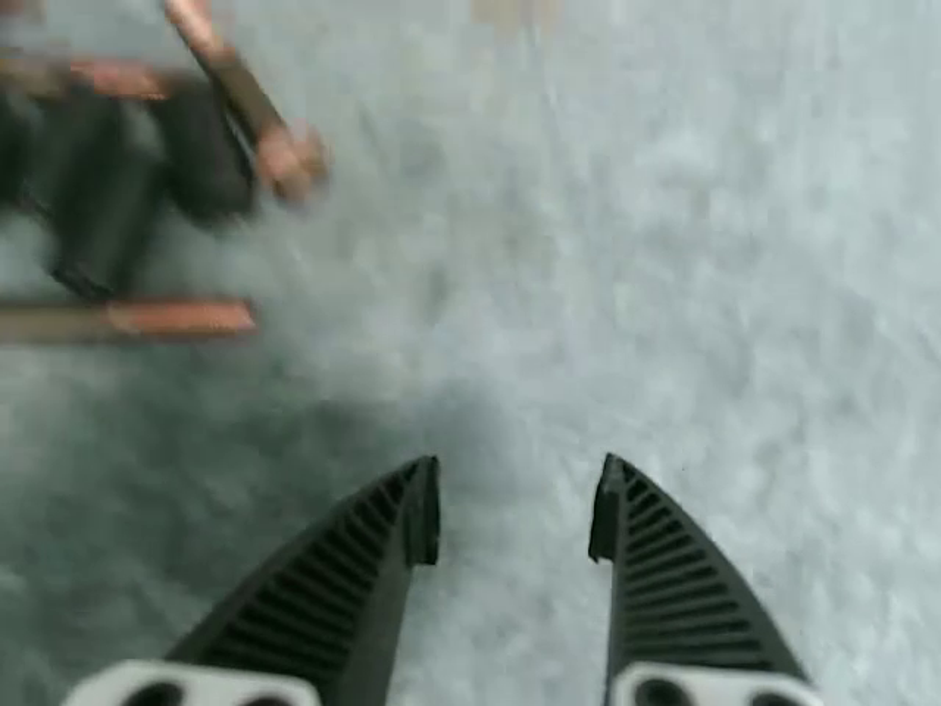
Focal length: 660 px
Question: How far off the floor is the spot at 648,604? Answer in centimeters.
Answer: approx. 7.1 cm

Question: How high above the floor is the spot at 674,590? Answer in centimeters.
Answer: approx. 7.0 cm

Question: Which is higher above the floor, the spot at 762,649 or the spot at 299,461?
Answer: the spot at 762,649

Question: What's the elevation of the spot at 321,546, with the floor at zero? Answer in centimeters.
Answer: approx. 5.7 cm

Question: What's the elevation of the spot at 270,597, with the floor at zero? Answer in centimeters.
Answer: approx. 6.5 cm

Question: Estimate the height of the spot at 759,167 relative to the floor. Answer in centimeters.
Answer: approx. 0.0 cm

